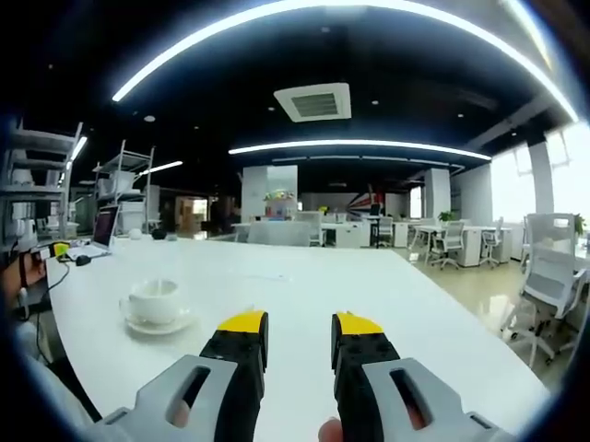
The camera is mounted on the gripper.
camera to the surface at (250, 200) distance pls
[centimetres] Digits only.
528.8
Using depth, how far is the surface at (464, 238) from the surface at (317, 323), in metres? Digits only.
3.858
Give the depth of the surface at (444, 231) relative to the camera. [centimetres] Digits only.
286.4
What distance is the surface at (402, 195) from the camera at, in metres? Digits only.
5.141
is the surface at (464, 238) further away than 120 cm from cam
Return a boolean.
true
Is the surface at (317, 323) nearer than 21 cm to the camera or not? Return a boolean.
false
